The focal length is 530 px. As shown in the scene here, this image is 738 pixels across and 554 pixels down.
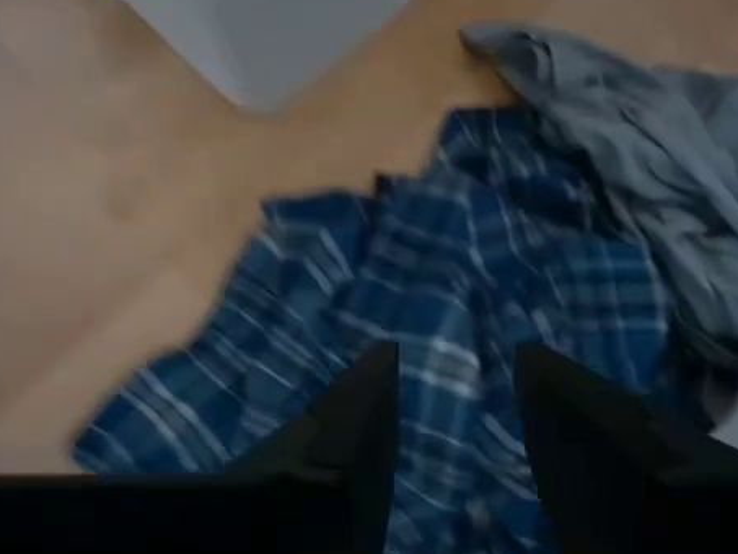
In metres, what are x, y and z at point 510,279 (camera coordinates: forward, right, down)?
(0.318, 0.087, 0.002)

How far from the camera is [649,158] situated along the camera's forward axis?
12.90 inches

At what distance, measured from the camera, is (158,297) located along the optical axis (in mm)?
362

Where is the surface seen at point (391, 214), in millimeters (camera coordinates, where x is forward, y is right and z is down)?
(320, 14, -38)

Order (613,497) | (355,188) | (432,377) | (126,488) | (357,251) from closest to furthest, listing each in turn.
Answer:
(126,488)
(613,497)
(432,377)
(357,251)
(355,188)

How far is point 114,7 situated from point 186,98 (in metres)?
0.091

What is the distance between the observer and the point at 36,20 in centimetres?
39.6

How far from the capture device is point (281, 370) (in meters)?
0.301

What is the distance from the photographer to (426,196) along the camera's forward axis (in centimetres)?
31.9

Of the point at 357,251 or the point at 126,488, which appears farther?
the point at 357,251

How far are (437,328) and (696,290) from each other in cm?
16.9

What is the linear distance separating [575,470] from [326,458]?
1.49 inches

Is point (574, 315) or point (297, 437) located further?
point (574, 315)

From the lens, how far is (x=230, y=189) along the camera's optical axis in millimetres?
382

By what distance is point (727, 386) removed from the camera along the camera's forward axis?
324 mm

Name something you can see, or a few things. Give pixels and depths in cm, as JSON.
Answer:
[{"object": "plaid", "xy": [440, 303], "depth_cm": 28.1}]

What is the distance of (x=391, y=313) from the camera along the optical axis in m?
0.297

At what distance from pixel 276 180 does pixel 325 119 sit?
0.060 meters
